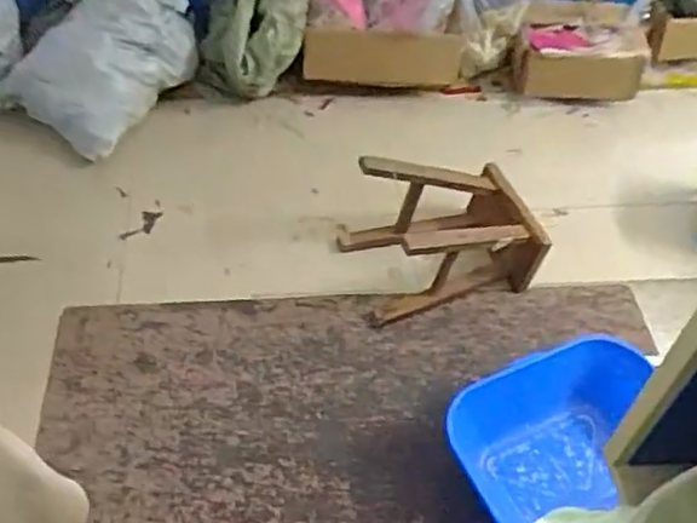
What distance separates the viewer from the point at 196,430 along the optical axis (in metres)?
1.707

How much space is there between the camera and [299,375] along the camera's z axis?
1816 mm

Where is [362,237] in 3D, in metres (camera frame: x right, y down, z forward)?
(0.040, -0.067, 2.102)

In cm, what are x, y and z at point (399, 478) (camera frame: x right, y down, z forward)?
(11.6, 48.8, 165.7)

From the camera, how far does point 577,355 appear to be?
5.667ft

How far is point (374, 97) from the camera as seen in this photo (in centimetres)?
246.2

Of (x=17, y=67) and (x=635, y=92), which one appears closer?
(x=17, y=67)

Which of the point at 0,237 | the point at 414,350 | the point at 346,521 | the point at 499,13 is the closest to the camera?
the point at 346,521

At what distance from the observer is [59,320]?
1.904 meters

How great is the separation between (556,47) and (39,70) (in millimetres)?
1707

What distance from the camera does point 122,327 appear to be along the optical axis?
1876 mm

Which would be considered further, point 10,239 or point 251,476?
point 10,239

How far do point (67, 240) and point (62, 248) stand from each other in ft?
0.127

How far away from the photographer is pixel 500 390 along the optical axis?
166.5 centimetres

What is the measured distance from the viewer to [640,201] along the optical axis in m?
2.321

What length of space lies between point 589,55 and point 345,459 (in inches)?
66.88

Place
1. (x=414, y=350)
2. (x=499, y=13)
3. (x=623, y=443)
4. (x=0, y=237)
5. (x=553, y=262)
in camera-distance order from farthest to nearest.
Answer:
(x=499, y=13), (x=553, y=262), (x=0, y=237), (x=414, y=350), (x=623, y=443)

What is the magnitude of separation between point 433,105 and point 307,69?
1.469ft

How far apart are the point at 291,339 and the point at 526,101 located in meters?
1.266

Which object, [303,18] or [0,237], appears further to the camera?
[303,18]

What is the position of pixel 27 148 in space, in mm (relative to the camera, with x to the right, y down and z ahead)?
(-1006, -354, 2307)

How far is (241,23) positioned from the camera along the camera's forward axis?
2222mm

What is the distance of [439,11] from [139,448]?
168.7cm
